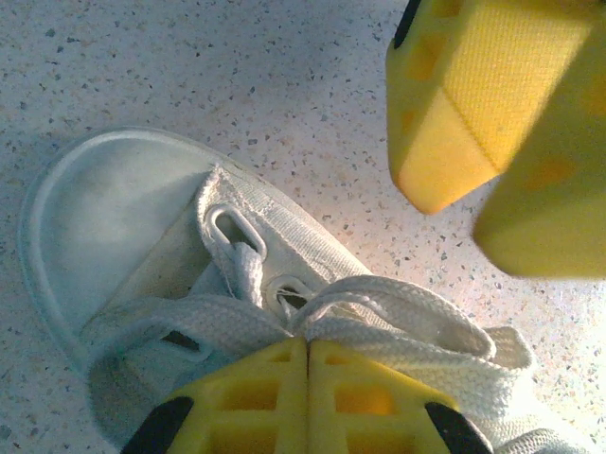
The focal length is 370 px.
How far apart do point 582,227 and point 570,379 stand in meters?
0.20

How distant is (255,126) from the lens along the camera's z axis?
183mm

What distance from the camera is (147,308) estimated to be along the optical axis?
0.11 m

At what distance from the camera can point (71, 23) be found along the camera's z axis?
0.570ft

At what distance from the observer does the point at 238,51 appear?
0.19 m

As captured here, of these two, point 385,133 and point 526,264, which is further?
point 385,133

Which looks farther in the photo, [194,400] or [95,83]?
[95,83]

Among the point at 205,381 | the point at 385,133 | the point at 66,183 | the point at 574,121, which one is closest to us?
the point at 574,121

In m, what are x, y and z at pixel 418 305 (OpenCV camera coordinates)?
(0.029, 0.020, 0.093)

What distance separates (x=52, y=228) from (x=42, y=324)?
61 mm

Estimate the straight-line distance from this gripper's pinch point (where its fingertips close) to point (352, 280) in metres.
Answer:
0.02

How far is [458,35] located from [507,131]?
0.081 ft

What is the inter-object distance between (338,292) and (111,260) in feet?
0.23

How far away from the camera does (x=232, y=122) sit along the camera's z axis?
18.1cm

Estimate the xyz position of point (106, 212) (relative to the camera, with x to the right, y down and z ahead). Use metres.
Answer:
(-0.060, -0.004, 0.112)

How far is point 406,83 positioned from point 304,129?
0.11m

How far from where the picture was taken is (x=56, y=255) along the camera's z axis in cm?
10.9

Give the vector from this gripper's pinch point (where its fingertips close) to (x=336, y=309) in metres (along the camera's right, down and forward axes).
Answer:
(0.008, -0.011, 0.010)

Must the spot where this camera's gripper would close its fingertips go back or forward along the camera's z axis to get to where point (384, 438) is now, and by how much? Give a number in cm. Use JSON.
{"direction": "back", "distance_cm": 3.5}

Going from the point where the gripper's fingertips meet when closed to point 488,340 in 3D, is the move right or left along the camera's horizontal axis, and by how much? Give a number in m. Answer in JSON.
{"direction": "right", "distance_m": 0.043}

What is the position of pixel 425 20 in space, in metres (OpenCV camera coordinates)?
(0.027, -0.045, 0.080)

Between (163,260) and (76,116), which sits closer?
(163,260)

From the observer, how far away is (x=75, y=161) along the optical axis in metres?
0.12

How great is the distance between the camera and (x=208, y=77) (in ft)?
0.60

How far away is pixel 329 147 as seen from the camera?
19.0cm

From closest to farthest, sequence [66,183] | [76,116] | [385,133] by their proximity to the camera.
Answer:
[66,183], [76,116], [385,133]

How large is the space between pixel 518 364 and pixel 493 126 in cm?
5.7
